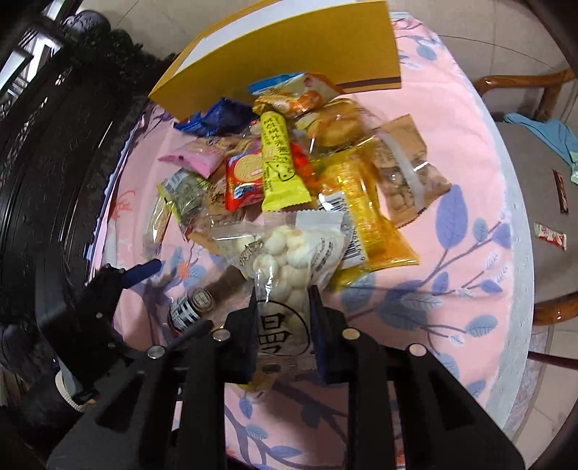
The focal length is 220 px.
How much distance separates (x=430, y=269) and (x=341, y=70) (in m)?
0.223

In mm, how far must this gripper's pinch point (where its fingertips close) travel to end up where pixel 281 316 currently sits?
18

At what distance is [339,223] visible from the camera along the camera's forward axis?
13.6 cm

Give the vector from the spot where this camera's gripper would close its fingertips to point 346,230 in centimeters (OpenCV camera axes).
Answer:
(3.8, -4.1, 1.1)

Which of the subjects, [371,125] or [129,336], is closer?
[371,125]

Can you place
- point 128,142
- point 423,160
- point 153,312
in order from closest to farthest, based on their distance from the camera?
point 423,160 < point 153,312 < point 128,142

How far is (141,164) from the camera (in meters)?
0.425

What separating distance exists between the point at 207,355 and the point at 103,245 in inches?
21.89

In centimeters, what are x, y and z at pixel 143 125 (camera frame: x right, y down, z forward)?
(-44.6, -34.4, 52.0)

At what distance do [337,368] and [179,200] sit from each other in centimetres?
24.0

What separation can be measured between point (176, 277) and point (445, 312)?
299mm

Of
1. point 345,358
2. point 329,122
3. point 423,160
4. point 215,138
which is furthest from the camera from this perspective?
point 215,138

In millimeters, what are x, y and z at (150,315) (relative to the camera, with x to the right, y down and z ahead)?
(-205, 118, 272)

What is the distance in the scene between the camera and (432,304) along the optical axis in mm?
140

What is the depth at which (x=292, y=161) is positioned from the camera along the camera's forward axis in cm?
17.6

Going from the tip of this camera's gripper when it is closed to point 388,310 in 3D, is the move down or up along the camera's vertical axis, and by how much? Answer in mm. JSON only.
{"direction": "down", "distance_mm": 21}

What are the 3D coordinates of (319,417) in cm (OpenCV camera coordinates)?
(2.9, 16.0, 14.8)

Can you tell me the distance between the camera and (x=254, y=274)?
0.406 feet

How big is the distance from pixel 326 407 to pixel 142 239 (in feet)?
1.197

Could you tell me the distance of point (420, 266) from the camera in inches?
5.97

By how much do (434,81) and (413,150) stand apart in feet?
0.495

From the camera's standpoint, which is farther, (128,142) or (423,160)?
(128,142)

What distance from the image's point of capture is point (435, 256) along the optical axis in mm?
148

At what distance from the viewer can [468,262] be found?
0.436 ft

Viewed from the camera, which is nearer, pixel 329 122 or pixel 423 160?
pixel 423 160

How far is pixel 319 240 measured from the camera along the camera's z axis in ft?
0.420

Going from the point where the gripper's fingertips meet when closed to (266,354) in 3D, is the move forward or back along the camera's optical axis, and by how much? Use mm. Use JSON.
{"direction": "back", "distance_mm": 22}
